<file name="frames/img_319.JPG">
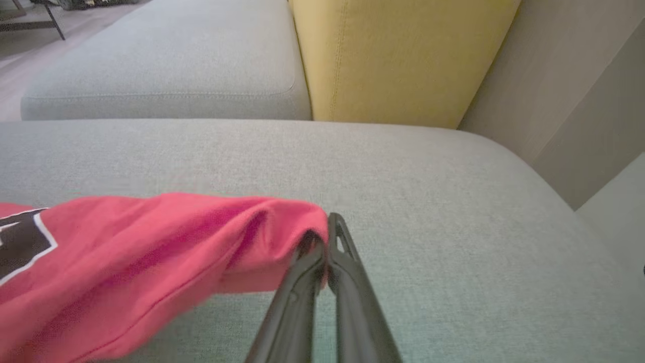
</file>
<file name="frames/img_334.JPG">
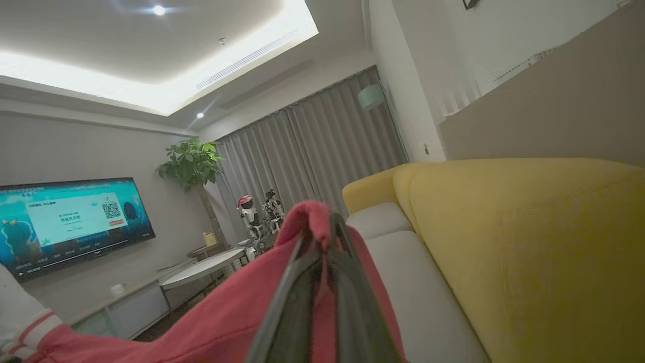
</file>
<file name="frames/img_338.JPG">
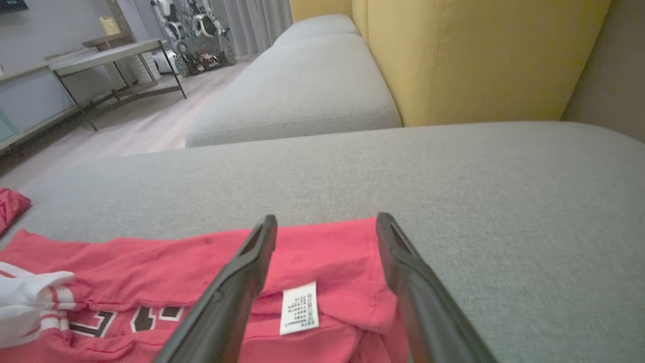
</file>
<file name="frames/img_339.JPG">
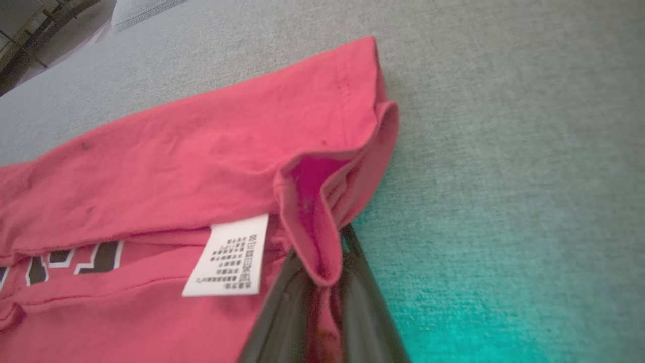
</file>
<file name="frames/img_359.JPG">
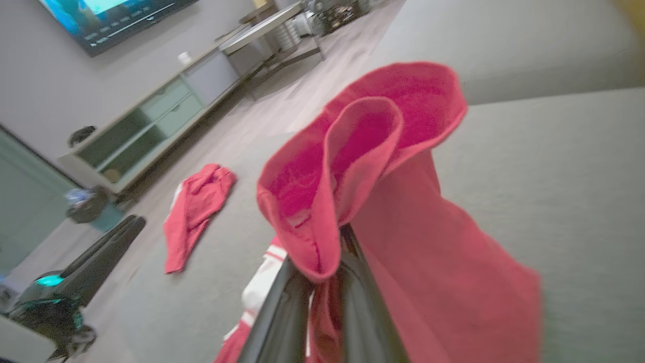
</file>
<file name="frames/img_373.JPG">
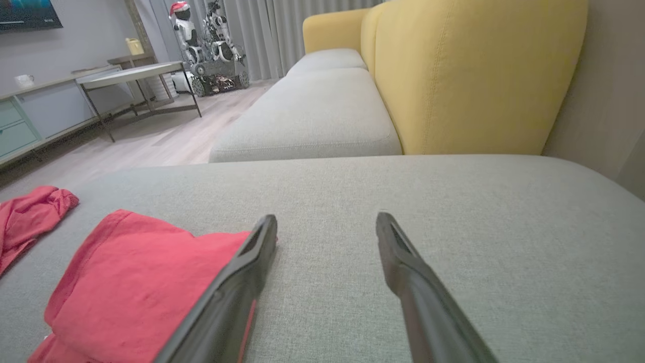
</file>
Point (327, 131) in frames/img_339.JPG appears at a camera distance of one hundred four millimetres.
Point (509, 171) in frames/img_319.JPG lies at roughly three hundred seventeen millimetres from the camera.
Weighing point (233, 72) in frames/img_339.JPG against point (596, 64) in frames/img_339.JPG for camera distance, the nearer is point (596, 64) in frames/img_339.JPG.
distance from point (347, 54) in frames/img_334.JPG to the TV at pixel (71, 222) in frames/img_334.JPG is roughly three thousand six hundred twenty-six millimetres
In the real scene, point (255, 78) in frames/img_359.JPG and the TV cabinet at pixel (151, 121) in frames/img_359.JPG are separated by one thousand two hundred thirty-one millimetres, point to point.
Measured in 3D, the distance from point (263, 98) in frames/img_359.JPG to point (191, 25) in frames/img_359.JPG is one thousand one hundred nine millimetres.
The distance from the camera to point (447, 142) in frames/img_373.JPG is five hundred seventy-nine millimetres.
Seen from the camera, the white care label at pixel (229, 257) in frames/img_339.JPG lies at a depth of ninety-four millimetres.
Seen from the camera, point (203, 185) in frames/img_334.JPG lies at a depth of three thousand six hundred forty-five millimetres.
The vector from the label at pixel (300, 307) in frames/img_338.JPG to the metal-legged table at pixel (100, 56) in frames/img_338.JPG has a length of two thousand three hundred fifty-seven millimetres.
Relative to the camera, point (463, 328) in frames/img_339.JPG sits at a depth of seventy-nine millimetres.
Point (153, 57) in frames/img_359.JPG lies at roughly two thousand one hundred twenty-one millimetres from the camera.
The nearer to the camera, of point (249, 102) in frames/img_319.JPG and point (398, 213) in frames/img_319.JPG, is point (398, 213) in frames/img_319.JPG.
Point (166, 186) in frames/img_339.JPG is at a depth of one hundred seventeen millimetres.
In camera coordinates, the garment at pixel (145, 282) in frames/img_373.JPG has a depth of two hundred thirty-six millimetres.
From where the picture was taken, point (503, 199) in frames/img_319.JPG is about two hundred sixty-nine millimetres away.
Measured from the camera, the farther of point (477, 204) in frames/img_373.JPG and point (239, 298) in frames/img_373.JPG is point (477, 204) in frames/img_373.JPG.
